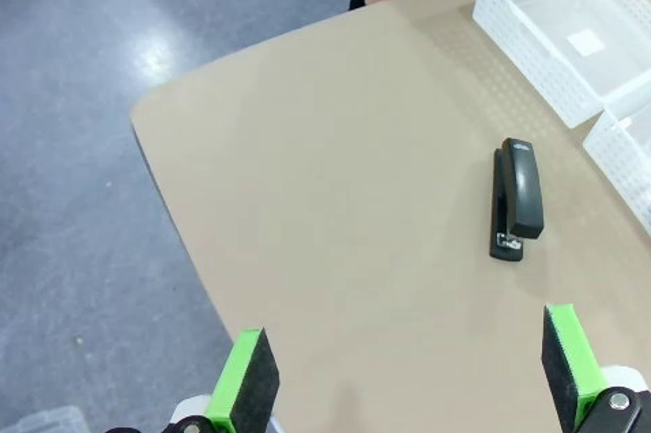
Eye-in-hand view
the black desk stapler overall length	11.8 cm
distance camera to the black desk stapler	42.4 cm
